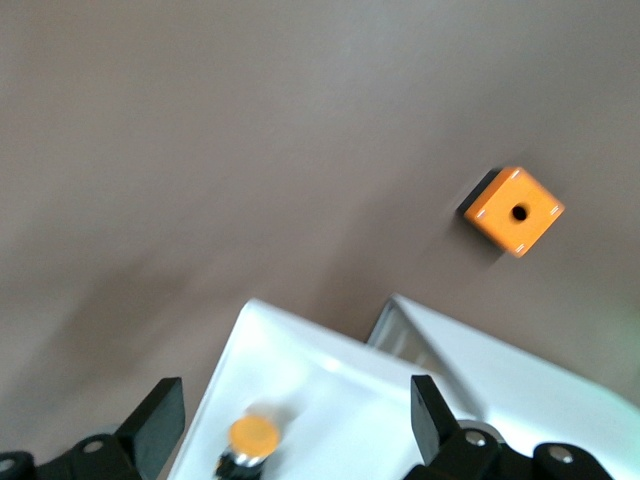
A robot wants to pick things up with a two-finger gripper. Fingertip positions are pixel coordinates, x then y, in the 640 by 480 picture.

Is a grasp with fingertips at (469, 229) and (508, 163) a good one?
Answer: Yes

